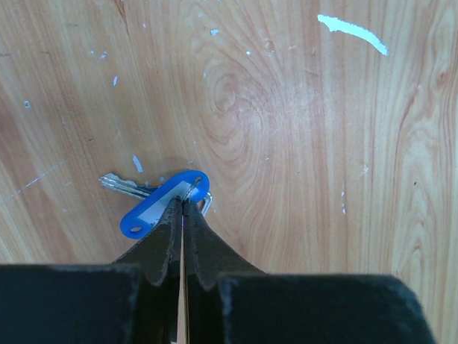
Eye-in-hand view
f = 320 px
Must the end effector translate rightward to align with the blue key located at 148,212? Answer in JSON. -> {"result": false}
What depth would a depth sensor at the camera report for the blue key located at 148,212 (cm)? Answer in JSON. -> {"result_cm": 15.2}
